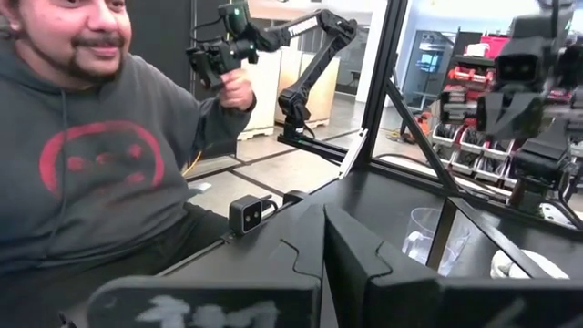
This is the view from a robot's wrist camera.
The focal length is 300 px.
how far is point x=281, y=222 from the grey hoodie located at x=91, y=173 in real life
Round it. 15 inches
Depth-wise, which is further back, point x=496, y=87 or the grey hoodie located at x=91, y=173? The grey hoodie located at x=91, y=173
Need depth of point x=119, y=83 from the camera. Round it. 23 inches
